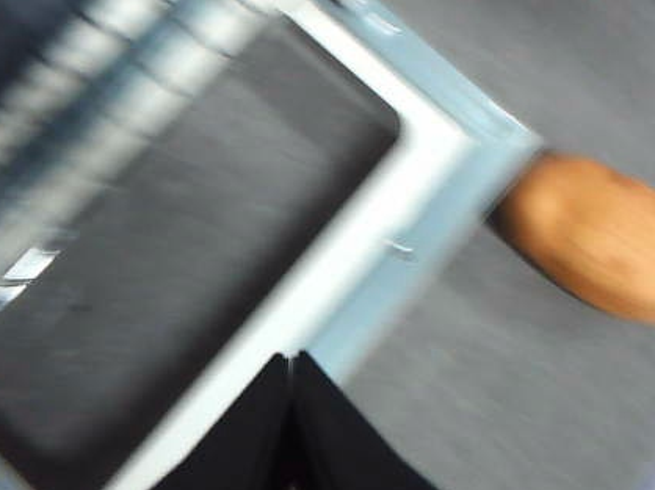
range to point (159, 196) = 33.4 cm.
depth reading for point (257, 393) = 10.5 cm.
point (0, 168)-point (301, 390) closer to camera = Point (301, 390).
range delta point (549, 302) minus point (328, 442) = 26.7 cm.
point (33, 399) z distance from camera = 31.7 cm.
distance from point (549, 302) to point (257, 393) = 27.7 cm.
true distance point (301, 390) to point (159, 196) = 24.5 cm.
